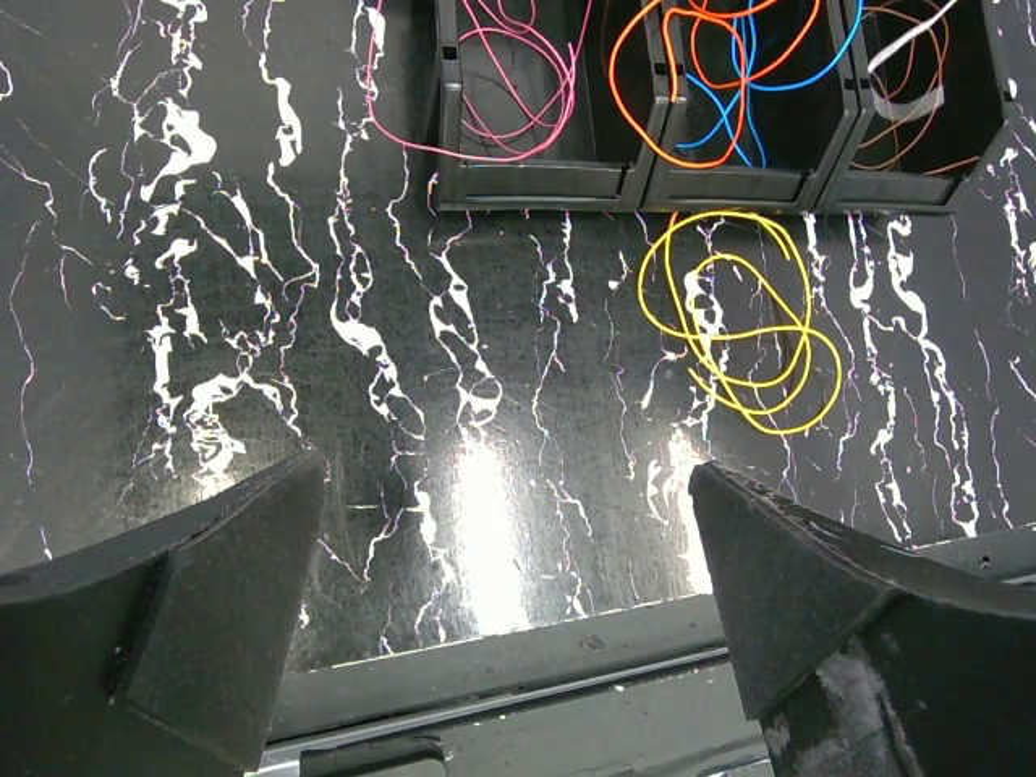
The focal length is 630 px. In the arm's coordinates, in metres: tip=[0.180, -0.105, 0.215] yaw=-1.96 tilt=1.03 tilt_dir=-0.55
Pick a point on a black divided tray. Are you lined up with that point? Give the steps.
Black divided tray: pixel (594, 169)
Going straight down, the gripper lands at: (420, 480)
Error right in the image ≈ 0.085 m
Error up in the image ≈ 0.172 m
Image right, in the arm's axes = (cos(yaw), sin(yaw)) = (cos(-1.96), sin(-1.96)) = (-0.379, -0.925)
Image up, in the arm's axes = (-sin(yaw), cos(yaw)) = (0.925, -0.379)
Move = error right · image right + error up · image up = 0.085 · (-0.379, -0.925) + 0.172 · (0.925, -0.379) = (0.127, -0.144) m
Goal = tip + move = (0.180, -0.105) + (0.127, -0.144) = (0.307, -0.249) m
Length of the move = √(0.127² + (-0.144)²) = 0.192 m
Lined up (within 0.02 m)? 0.192 ≥ 0.02, so no
